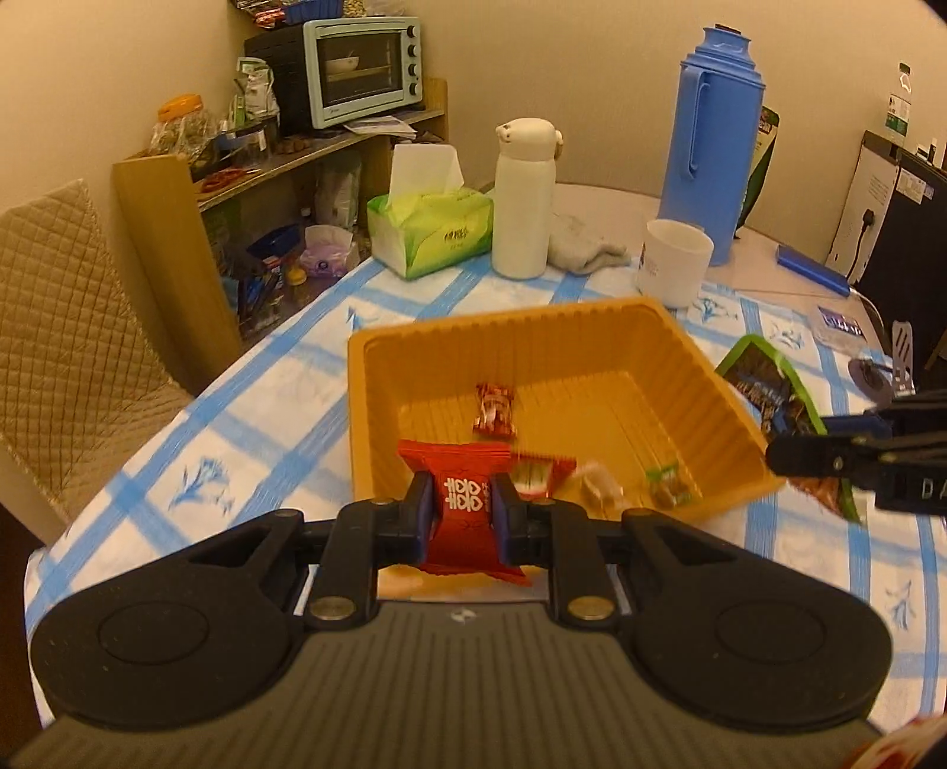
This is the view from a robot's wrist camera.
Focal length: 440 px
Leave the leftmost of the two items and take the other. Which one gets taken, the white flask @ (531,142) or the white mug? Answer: The white mug.
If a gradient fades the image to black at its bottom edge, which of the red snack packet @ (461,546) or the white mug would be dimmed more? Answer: The red snack packet.
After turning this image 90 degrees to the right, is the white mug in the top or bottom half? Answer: Bottom.
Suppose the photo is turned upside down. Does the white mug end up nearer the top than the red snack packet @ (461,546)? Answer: No.
